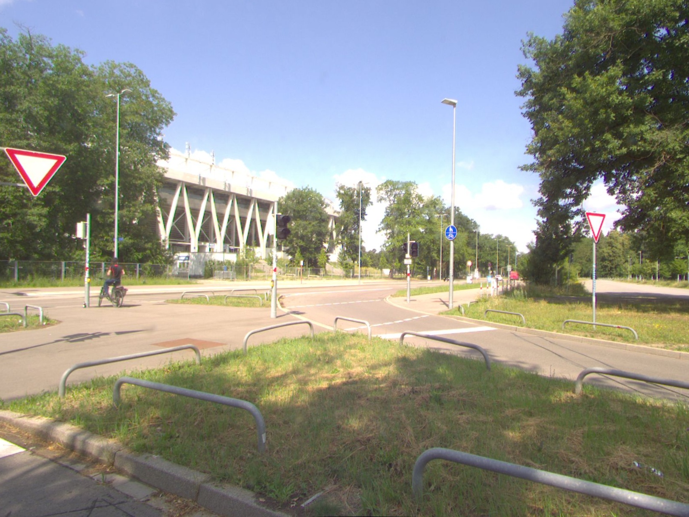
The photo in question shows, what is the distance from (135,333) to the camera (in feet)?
31.9

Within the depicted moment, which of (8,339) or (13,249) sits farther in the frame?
(13,249)

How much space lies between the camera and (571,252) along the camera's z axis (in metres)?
30.8

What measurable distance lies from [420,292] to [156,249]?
32.4m

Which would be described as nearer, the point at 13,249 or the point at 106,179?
the point at 13,249

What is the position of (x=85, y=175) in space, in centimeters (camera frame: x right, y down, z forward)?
(-2566, -781, 4319)

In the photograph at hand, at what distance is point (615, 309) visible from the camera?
17130 millimetres

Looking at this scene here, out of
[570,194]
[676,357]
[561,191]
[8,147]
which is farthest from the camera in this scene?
[561,191]

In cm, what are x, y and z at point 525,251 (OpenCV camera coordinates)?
(1522, -52, 3499)

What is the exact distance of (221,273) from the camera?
62.9 metres

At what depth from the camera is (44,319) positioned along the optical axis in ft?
37.3

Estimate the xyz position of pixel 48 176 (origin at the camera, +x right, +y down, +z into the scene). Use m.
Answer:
(-5.16, -1.36, 7.64)

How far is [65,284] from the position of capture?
3650 cm

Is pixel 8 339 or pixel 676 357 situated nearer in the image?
pixel 676 357

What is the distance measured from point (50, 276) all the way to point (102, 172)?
36.8ft

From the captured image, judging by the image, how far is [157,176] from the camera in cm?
5427

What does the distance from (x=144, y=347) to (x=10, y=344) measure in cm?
256

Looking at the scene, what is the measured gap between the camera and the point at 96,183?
49.8m

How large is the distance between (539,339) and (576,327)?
2330 mm

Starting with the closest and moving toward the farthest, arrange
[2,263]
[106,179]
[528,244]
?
[528,244], [2,263], [106,179]

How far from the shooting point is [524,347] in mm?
8691

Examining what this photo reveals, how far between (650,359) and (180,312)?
42.6ft

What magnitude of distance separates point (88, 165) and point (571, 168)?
4299 cm
